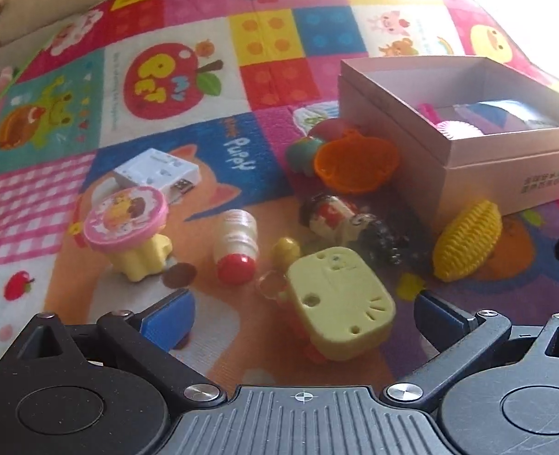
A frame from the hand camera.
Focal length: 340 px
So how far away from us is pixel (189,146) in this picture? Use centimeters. 34.8 centimeters.
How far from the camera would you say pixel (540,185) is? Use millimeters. About 202 millimeters.
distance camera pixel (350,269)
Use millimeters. Approximately 164 millimeters.
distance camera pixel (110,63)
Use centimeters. 43.0 centimeters from the camera.
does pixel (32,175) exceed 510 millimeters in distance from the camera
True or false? False.
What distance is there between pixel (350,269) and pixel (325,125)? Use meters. Roughly 0.152 meters.
